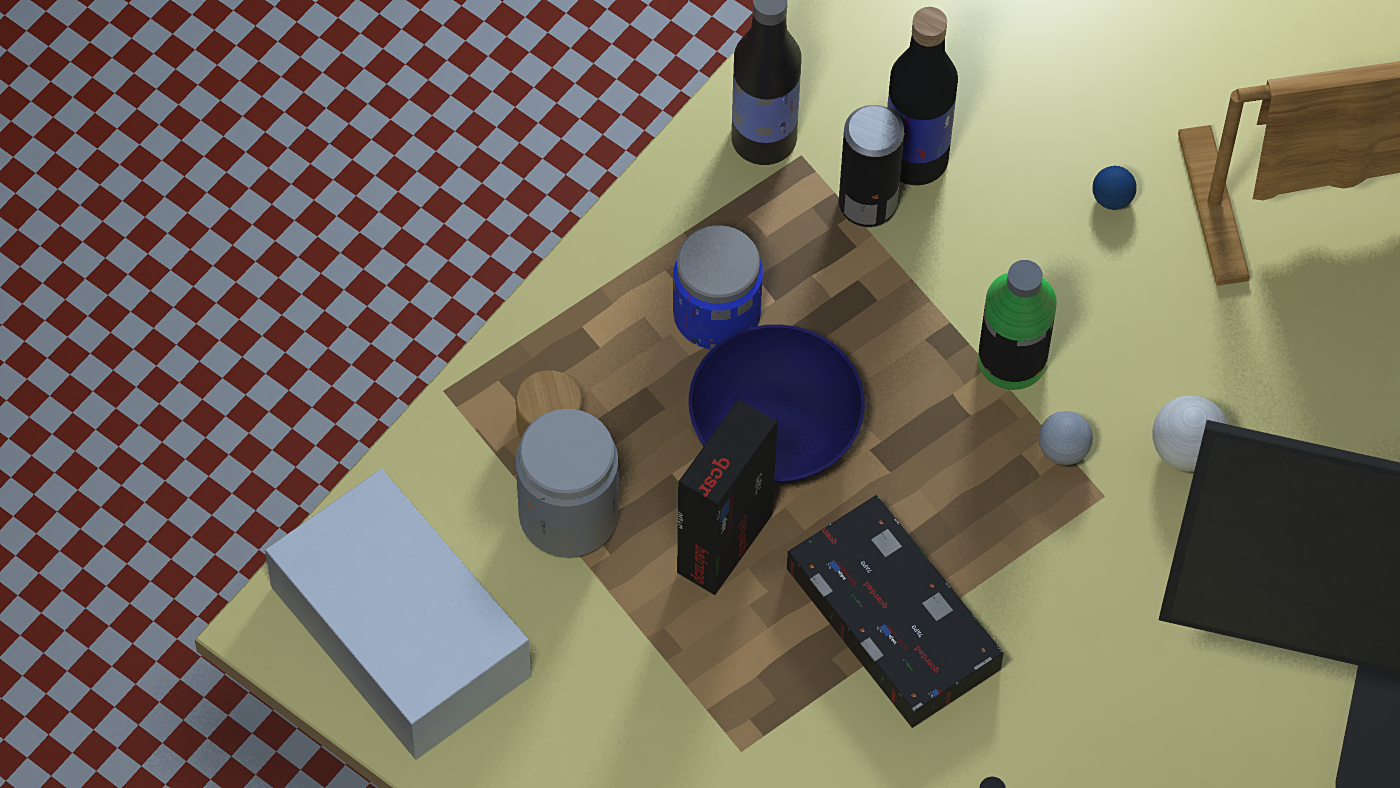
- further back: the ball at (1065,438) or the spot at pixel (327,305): the spot at pixel (327,305)
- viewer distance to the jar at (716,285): 3.9 m
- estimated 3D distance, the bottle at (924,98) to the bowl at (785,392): 0.3 m
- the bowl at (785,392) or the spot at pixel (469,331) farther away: the spot at pixel (469,331)
